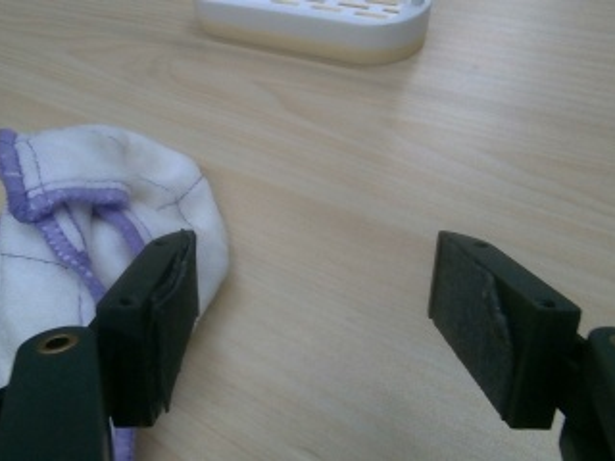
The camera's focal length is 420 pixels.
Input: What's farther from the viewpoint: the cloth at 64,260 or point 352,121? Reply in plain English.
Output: Point 352,121 is deeper.
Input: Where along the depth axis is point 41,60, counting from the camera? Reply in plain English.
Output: Roughly 30.0 centimeters.
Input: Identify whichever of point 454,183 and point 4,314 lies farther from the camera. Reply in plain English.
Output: Point 454,183 is the farther one.
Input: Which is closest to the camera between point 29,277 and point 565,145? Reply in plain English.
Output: Point 29,277.
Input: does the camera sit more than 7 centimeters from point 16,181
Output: Yep
